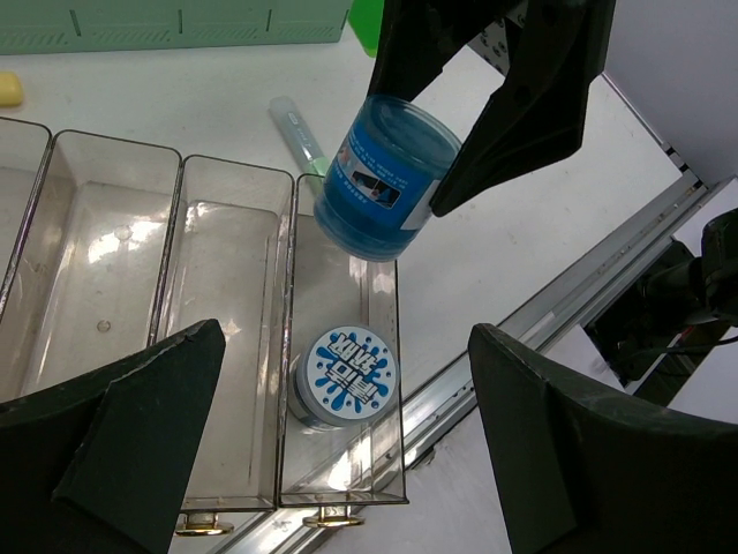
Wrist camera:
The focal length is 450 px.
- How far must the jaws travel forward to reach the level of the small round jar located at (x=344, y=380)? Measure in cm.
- roughly 4.9 cm
